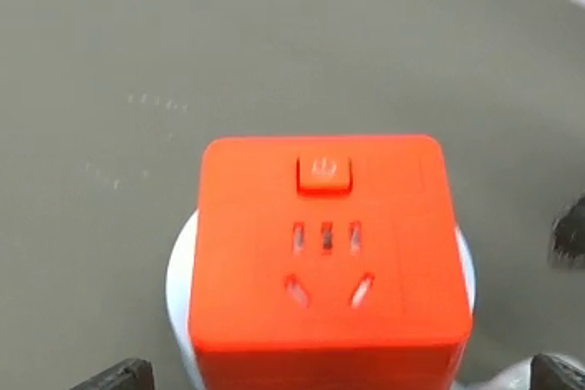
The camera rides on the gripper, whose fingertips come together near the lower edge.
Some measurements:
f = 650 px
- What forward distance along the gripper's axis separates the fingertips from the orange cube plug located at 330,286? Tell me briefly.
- About 0.5 cm, forward only.
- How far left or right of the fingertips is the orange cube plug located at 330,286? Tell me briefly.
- I'd say 0.2 cm to the left.
